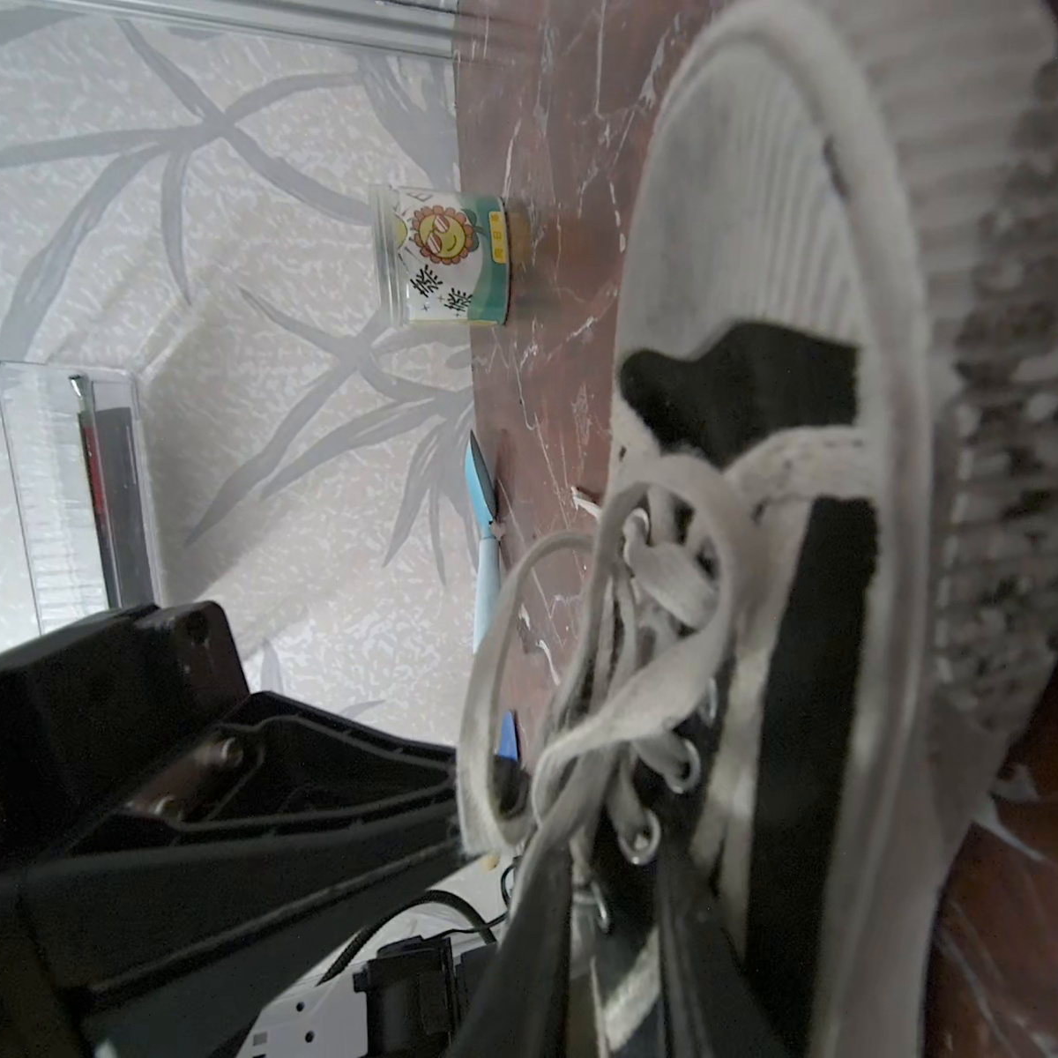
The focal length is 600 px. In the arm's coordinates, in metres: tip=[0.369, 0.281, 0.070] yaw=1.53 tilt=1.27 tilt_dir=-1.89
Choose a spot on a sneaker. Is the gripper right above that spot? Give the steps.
Sneaker: at (843, 541)
Where the gripper would land: (636, 865)
Offset right in the image ≈ 0.024 m
Offset up in the image ≈ 0.054 m
Image right, in the arm's axes = (cos(yaw), sin(yaw)) = (cos(1.53), sin(1.53)) = (0.041, 0.999)
Image up, in the arm's axes = (-sin(yaw), cos(yaw)) = (-0.999, 0.041)
Move = offset right × image right + offset up × image up = 0.024 × (0.041, 0.999) + 0.054 × (-0.999, 0.041) = (-0.053, 0.026) m
Goal = tip + move = (0.369, 0.281) + (-0.053, 0.026) = (0.316, 0.307) m
Length of the move = √((-0.053)² + 0.026²) = 0.059 m
Lined up (within 0.02 m)? 0.059 ≥ 0.02, so no
